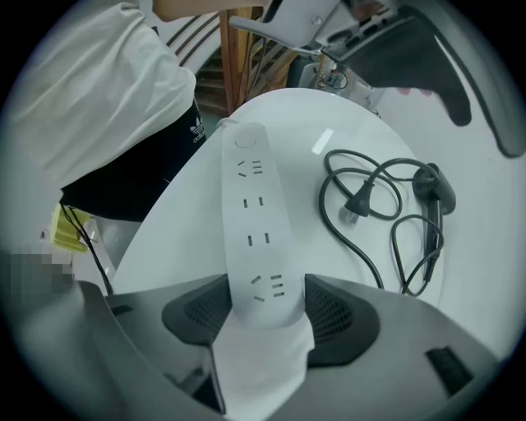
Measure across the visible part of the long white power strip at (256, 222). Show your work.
Physical span ≈ 5.6 cm
Edge pixels: (223, 227), (287, 218)
Span in the image = √((287 − 223)² + (227 − 218)²) = 65 px
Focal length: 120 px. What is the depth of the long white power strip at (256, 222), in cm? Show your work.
Distance from the camera = focal length × physical span / span in the image = 120 × 5.6 / 65 = 10.3 cm
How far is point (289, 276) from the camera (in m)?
0.10
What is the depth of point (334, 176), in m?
0.15
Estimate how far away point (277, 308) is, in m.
0.09
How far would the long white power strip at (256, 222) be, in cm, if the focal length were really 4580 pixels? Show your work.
Distance from the camera = focal length × physical span / span in the image = 4580 × 5.6 / 65 = 394.6 cm
